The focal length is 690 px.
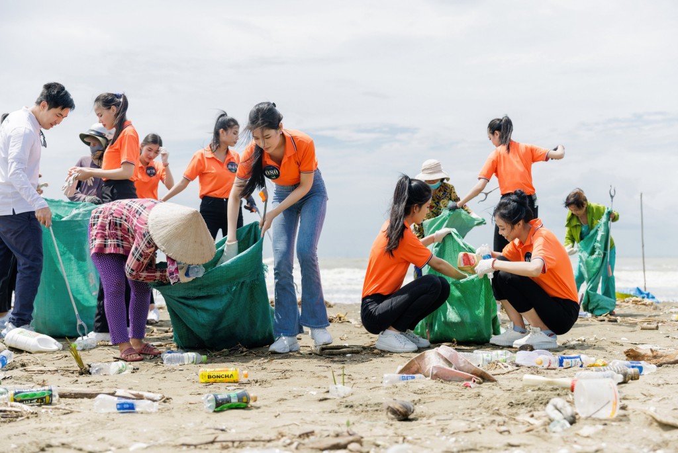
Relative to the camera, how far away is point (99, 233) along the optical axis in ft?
14.9

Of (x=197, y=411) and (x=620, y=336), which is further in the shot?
(x=620, y=336)

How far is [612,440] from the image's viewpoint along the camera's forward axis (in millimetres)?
2533

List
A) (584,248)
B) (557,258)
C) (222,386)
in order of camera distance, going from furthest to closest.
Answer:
(584,248) > (557,258) > (222,386)

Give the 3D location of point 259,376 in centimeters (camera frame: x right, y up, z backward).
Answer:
(-47, -89, -408)

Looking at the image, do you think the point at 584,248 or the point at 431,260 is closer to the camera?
the point at 431,260

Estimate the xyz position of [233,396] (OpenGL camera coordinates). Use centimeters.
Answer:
(-48, -78, -315)

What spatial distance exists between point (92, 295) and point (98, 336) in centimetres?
40

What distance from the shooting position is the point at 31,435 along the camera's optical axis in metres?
2.78

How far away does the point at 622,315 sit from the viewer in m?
7.93

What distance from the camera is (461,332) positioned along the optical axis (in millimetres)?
5199

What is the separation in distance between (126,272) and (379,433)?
2.42 m

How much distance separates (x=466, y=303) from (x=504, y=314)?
264 cm

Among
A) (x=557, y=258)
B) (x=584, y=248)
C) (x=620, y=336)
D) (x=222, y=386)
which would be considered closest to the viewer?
(x=222, y=386)

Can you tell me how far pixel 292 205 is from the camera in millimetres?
4996

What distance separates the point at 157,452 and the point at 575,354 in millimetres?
3110

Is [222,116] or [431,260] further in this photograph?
[222,116]

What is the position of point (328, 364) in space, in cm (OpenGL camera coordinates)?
(-7, -91, -453)

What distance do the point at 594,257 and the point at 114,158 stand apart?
5.32 m

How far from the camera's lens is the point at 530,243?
5.03 m

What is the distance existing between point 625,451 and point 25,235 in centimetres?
431

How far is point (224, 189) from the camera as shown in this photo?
6.56 meters

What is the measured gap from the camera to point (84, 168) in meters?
5.32
